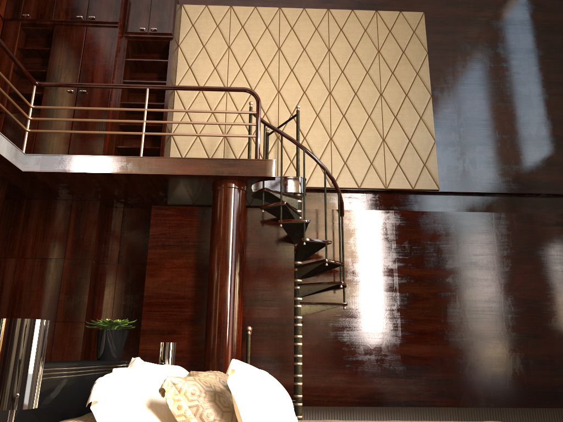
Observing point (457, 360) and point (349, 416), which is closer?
point (457, 360)

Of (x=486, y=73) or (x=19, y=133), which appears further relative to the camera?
(x=486, y=73)

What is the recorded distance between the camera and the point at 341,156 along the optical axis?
18.1ft

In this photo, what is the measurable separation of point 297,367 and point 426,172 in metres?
2.63

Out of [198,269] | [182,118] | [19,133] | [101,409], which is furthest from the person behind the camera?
[182,118]

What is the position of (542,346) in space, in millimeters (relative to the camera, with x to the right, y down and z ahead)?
(2371, 1234, 4423)

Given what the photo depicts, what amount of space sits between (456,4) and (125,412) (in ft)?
20.9

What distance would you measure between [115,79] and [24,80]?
3.45ft

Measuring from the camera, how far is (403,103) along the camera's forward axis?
572 centimetres

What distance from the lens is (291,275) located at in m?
4.53

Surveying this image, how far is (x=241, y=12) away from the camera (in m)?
6.00

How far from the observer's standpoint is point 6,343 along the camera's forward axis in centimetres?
100

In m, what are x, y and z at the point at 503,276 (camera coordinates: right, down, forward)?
(2.09, 0.61, 4.60)

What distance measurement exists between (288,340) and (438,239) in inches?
67.8

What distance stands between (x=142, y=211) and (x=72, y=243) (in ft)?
2.49

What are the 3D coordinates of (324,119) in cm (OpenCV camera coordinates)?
(50, -106, 562)

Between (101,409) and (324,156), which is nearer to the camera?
(101,409)

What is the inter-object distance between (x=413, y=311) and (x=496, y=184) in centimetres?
200

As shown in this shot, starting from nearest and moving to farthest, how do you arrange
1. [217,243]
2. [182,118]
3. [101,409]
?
[101,409] < [217,243] < [182,118]

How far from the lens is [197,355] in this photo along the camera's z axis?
4302 mm

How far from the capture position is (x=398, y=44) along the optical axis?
5.97m

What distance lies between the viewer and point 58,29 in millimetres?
5341

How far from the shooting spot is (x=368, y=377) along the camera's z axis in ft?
14.1
